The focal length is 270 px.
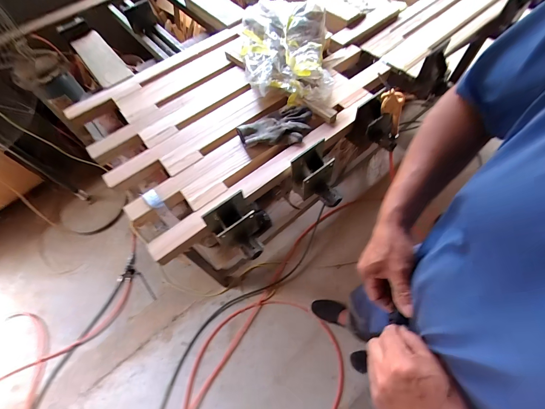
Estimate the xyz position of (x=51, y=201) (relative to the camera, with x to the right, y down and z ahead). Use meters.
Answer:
(-1.189, -0.015, 1.455)

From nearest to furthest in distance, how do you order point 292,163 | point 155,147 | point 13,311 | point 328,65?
point 292,163
point 155,147
point 328,65
point 13,311

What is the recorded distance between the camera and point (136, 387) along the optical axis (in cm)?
118.7

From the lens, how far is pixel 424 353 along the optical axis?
1.102 ft

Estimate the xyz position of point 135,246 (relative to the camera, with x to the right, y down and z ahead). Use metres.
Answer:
(-0.723, 0.222, 1.426)

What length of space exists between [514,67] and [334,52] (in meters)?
0.629

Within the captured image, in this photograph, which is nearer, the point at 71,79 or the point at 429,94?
the point at 429,94

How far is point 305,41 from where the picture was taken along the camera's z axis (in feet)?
2.457

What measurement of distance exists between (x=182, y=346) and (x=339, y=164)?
119.2 cm

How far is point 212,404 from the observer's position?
1135 mm

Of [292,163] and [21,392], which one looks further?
[21,392]

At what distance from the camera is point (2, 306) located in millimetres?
1344

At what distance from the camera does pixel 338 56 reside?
837mm

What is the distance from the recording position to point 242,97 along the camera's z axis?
78.4cm

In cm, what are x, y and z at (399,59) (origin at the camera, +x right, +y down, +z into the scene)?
(39.9, -45.7, 85.1)

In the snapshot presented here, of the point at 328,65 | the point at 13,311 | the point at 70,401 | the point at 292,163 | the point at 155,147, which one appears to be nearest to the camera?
the point at 292,163

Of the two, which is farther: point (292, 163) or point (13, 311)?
point (13, 311)

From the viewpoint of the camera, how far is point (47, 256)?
143.8 centimetres

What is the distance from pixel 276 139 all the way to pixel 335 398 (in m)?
1.093

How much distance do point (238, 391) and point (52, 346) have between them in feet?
2.946

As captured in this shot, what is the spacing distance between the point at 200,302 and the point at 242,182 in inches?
34.59

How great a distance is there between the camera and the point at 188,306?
1318 mm

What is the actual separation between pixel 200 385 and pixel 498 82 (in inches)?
54.44
